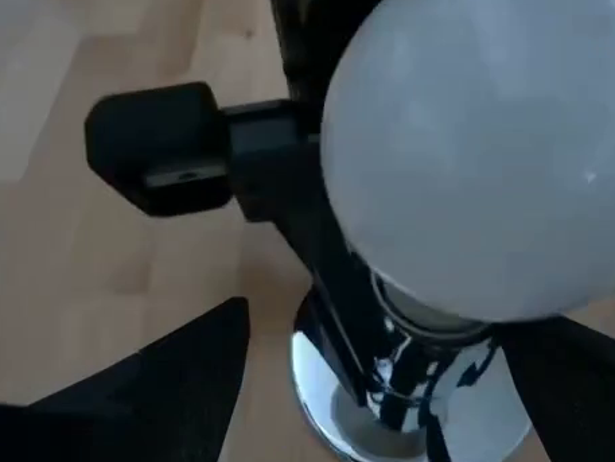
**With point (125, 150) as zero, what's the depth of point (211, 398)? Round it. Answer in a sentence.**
Depth difference is -2 in.

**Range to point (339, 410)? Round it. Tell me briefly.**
About 7 in from the camera.

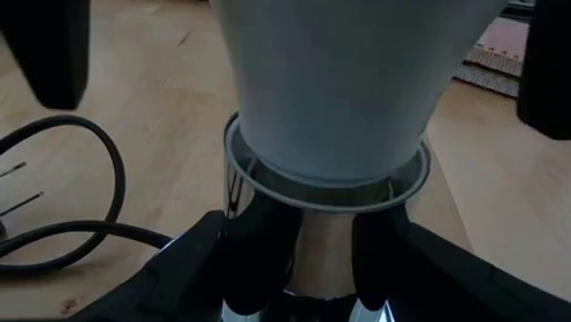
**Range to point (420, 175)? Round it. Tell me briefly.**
About 3 in from the camera.

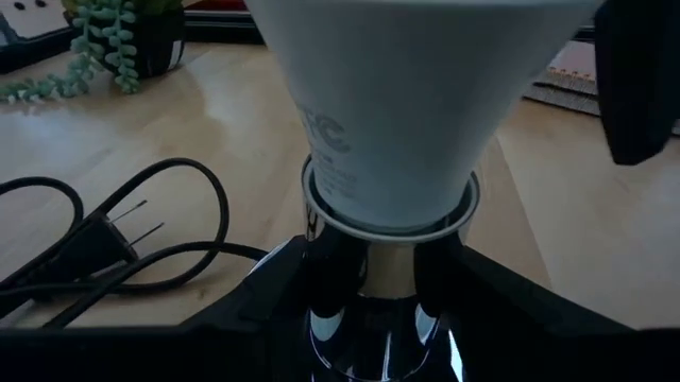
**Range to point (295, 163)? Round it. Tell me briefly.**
About 8 in from the camera.

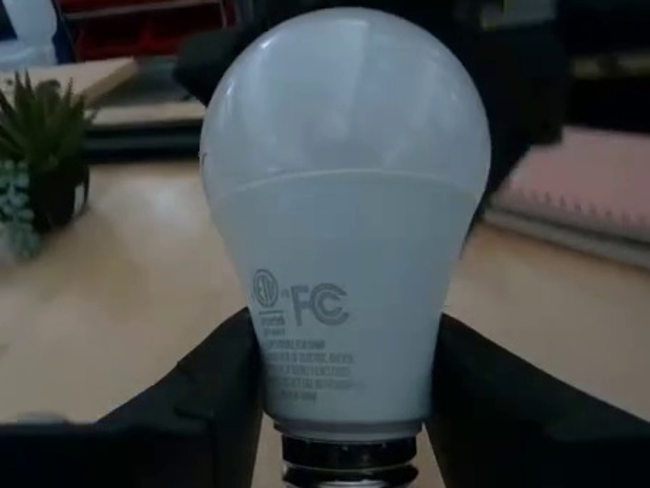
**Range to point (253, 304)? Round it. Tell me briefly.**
About 4 in from the camera.

